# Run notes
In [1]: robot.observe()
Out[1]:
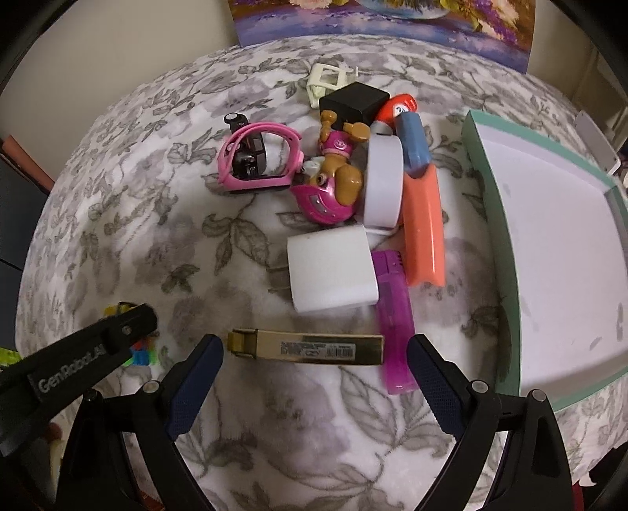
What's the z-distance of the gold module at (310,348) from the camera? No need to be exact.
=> I'd estimate 11 cm.
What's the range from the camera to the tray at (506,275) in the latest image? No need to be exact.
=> Its depth is about 11 cm.
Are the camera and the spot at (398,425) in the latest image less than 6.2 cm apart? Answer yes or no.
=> No.
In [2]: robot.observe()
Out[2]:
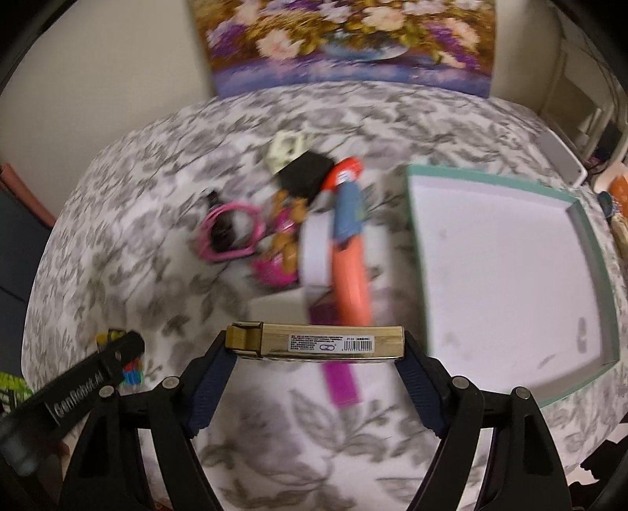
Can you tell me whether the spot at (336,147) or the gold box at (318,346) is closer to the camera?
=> Looks like the gold box at (318,346).
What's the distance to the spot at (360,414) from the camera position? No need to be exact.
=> Depth: 15 cm.
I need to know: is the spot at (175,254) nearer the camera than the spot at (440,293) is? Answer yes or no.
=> No.
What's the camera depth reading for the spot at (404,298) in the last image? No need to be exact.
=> 18 cm or so.
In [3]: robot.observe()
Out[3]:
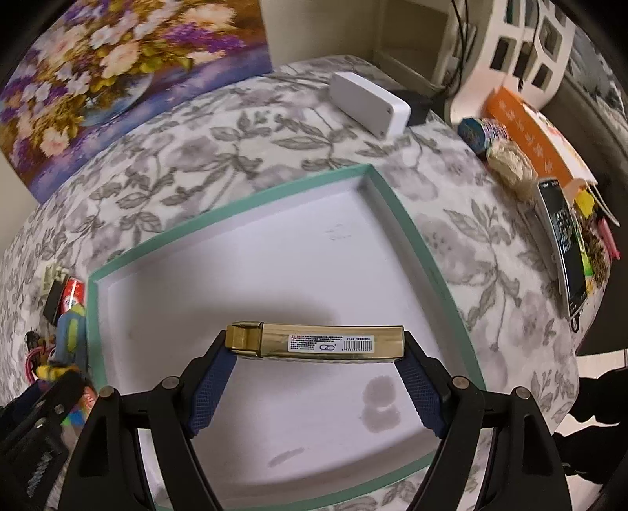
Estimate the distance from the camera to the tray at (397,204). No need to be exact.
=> 18 cm.
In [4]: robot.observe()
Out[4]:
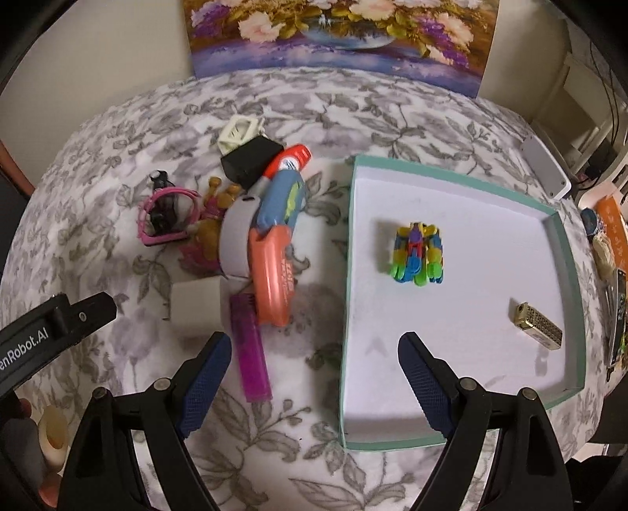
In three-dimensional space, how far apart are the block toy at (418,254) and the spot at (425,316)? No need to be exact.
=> Around 5 cm, point to point.
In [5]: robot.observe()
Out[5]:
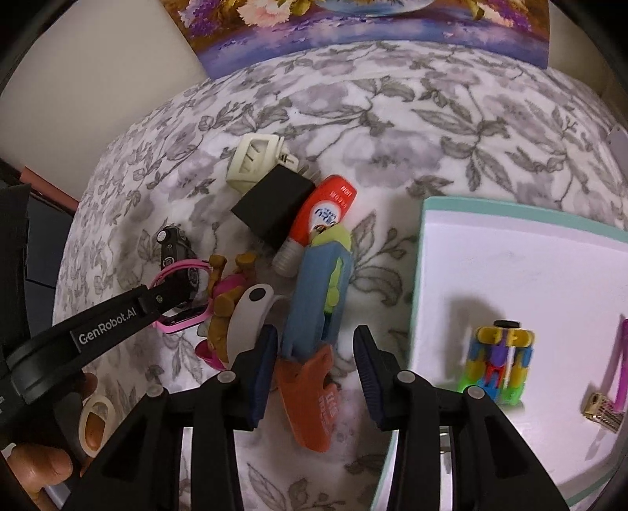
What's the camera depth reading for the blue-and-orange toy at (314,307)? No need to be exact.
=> About 12 cm.
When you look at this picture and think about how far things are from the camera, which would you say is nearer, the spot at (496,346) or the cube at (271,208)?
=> The spot at (496,346) is the nearer one.
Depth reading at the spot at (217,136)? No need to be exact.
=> Estimated at 22 cm.
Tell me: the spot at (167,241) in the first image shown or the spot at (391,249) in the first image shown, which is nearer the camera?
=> Looks like the spot at (391,249) in the first image shown.
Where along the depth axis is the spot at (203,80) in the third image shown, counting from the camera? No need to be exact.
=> Maybe 28 cm.
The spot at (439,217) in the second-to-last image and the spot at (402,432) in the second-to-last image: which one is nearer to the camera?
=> The spot at (402,432) in the second-to-last image is closer.
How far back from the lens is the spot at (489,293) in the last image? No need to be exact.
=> The spot at (489,293) in the last image sits about 12 cm away.
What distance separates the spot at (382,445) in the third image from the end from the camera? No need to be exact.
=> Somewhere near 14 cm.
